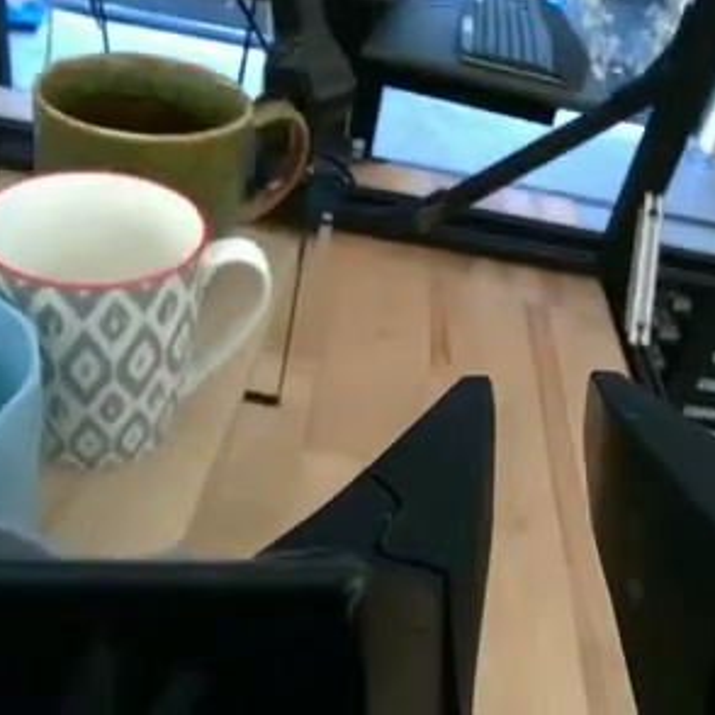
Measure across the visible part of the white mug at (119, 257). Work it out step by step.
True size: about 10.7 cm
Edges: (88, 171), (176, 411)
Size in the image = sqrt((176 - 88)^2 + (411 - 171)^2) = 256 px
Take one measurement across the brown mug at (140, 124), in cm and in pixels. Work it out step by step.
True size: about 15.5 cm
Edges: (34, 87), (298, 181)
Size in the image = sqrt((298 - 34)^2 + (181 - 87)^2) = 280 px
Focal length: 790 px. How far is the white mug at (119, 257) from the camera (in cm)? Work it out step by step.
Depth = focal length * true size / size in the image = 790 * 10.7 / 256 = 33.0 cm
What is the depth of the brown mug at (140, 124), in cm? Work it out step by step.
Depth = focal length * true size / size in the image = 790 * 15.5 / 280 = 43.7 cm
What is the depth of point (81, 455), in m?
0.328
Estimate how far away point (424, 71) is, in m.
1.186
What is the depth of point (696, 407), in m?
0.940
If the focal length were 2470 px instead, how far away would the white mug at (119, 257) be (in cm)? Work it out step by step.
Depth = focal length * true size / size in the image = 2470 * 10.7 / 256 = 103.2 cm
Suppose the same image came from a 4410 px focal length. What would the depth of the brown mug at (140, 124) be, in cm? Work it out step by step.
Depth = focal length * true size / size in the image = 4410 * 15.5 / 280 = 244.1 cm
